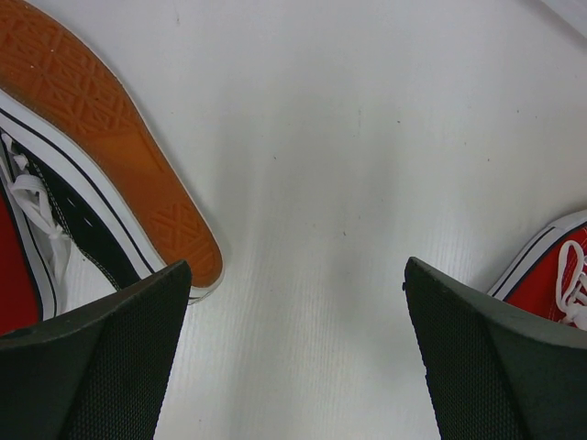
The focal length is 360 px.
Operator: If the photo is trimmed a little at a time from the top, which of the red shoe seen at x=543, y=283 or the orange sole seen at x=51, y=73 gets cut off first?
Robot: The orange sole
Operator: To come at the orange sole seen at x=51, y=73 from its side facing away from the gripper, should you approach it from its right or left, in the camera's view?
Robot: Left
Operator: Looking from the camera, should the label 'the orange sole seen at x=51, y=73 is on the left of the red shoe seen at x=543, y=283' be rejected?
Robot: No
